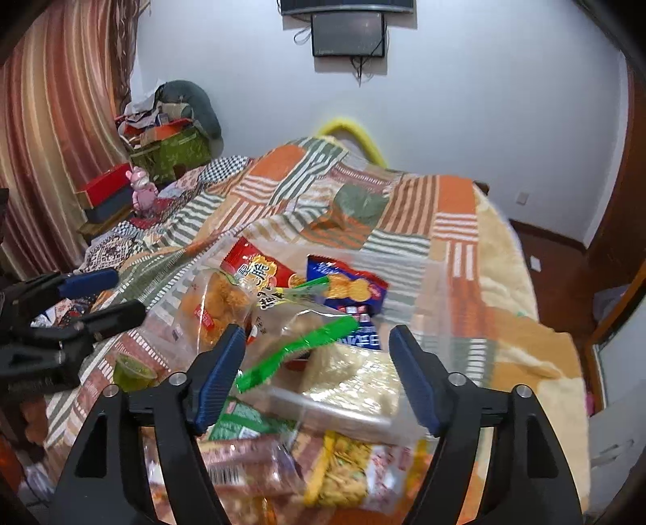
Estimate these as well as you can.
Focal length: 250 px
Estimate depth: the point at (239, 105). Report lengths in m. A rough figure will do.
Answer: ~1.37 m.
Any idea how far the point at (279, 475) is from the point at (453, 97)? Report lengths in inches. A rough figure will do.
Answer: ~64 in.
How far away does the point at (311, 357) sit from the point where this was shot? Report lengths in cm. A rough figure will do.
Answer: ~19 cm.
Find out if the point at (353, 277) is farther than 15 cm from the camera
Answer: Yes.
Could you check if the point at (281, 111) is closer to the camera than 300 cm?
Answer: Yes.
